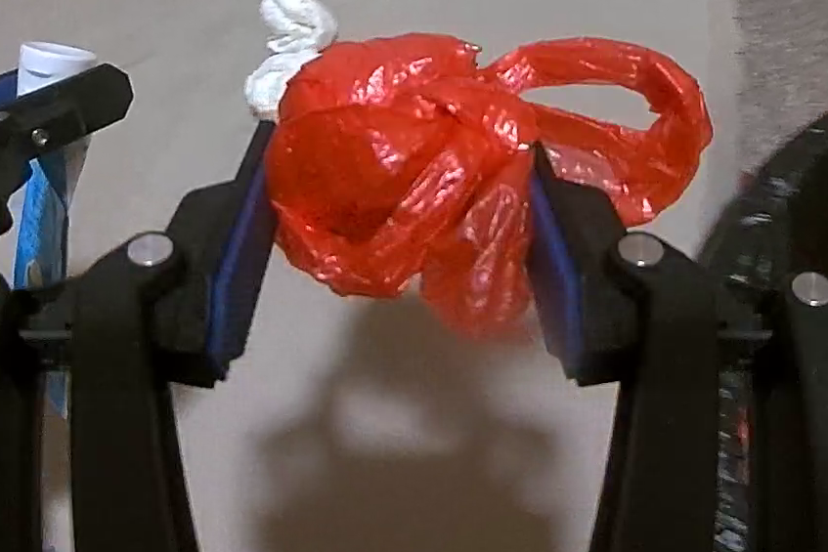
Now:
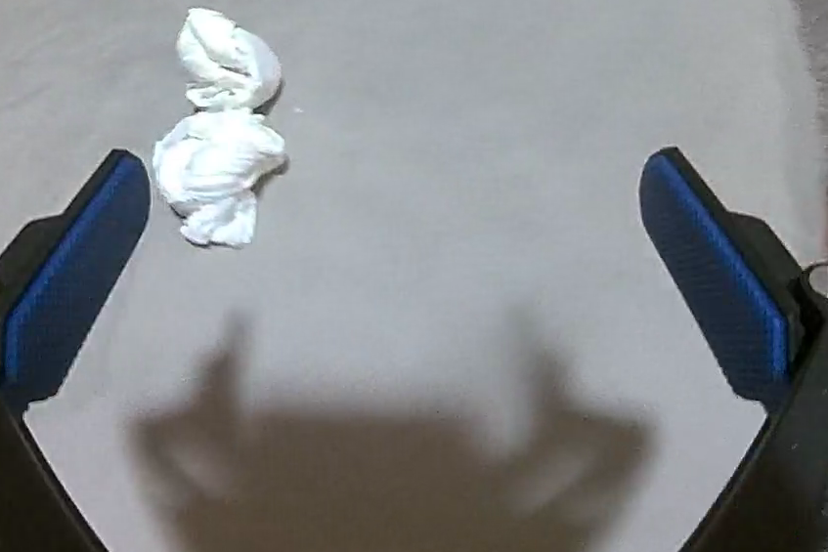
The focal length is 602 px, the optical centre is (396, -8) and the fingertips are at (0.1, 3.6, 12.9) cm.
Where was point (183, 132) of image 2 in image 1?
[266, 68]
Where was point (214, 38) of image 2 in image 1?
[289, 2]
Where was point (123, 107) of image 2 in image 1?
[224, 63]
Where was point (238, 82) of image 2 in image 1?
[305, 33]
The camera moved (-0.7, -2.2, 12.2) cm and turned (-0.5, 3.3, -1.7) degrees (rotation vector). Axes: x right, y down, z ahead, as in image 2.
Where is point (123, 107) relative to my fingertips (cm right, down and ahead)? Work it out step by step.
In image 1: (224, 63)
Lens distortion: too large to triangulate
Depth by eye ≈ 31.6 cm
Right of the camera ≈ -15.7 cm
Down from the camera ≈ 6.7 cm
Offset = (right, down, depth) − fingertips = (-15.7, 6.7, 31.6) − (0.1, 3.6, 12.9) = (-15.8, 3.1, 18.7) cm
If I closed now, would that point be between the fingertips? no
